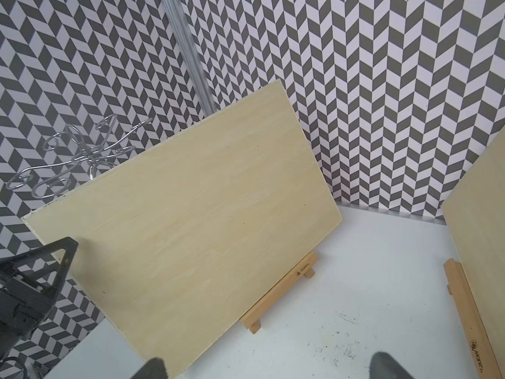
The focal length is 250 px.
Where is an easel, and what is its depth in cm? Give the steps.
Position in the image: (302, 269)
Endpoints: (245, 327), (317, 257)
Size in the image = √((317 - 245)² + (327 - 257)²) = 100 px
Real size ≈ 18.9 cm
Distance = focal length · real size / size in the image = 250 · 18.9 / 100 = 47.2 cm
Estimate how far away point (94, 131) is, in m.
0.596
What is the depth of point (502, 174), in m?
0.338
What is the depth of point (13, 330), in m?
0.273
